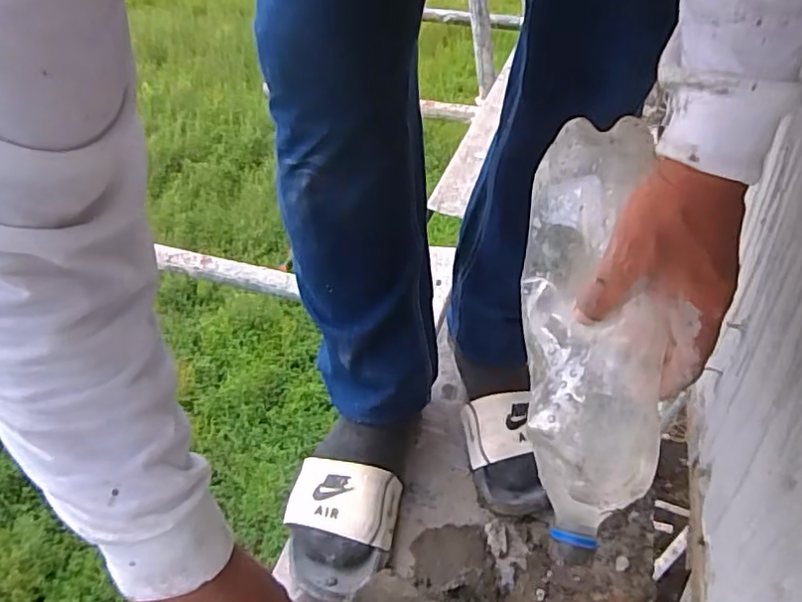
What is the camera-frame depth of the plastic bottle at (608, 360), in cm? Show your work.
Edges: (575, 119), (594, 541)
Actual size across the view ≈ 28.4 cm
Size in the image = sqrt((594 - 575)^2 + (541 - 119)^2) = 422 px
Focal length ≈ 610 px
Depth = focal length * actual size / size in the image = 610 * 28.4 / 422 = 41.1 cm
